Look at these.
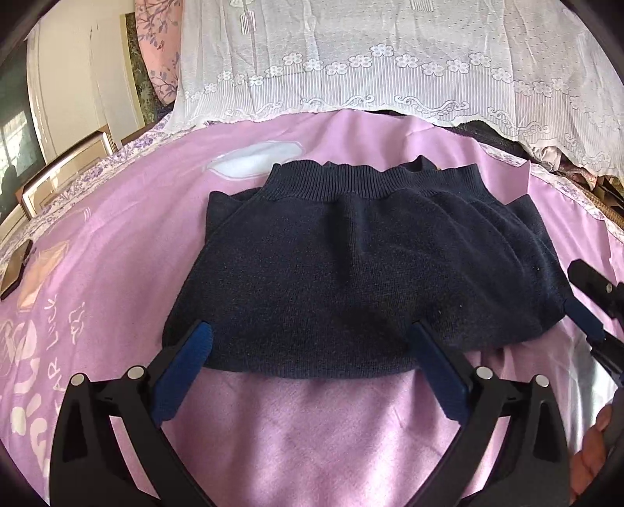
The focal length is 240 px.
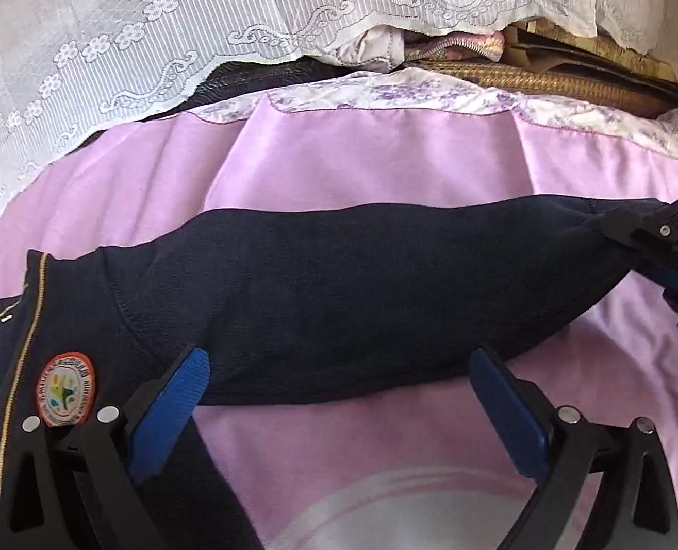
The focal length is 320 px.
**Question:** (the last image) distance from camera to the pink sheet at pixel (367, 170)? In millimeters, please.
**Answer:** About 223 millimeters

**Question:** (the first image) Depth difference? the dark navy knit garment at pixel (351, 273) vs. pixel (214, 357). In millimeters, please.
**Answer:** About 31 millimeters

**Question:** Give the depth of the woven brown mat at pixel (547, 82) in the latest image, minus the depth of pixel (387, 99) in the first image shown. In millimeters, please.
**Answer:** -120 millimeters

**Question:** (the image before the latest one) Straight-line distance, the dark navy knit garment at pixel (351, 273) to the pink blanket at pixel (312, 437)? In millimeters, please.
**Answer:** About 101 millimeters

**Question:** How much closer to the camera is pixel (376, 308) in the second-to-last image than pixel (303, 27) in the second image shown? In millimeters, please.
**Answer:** 191 millimeters

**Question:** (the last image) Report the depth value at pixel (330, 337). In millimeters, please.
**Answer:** About 136 millimeters

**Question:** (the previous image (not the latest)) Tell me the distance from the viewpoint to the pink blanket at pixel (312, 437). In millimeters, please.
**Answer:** About 93 millimeters

